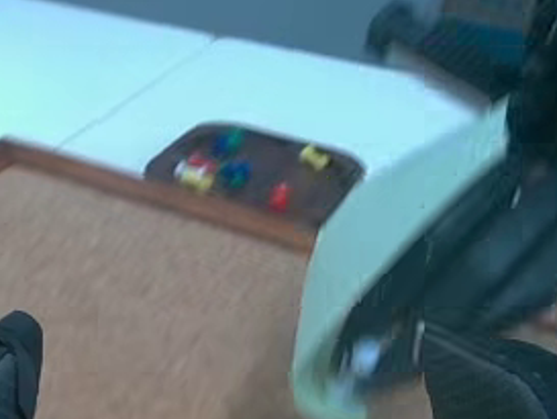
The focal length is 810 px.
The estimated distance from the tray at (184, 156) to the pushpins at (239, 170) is 2.8 centimeters.
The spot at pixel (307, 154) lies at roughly 39.5 centimeters from the camera.
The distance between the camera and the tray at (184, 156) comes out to 37.7 centimeters.
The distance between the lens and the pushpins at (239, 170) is 37.1 centimeters.
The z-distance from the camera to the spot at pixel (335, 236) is 17.4 centimeters.
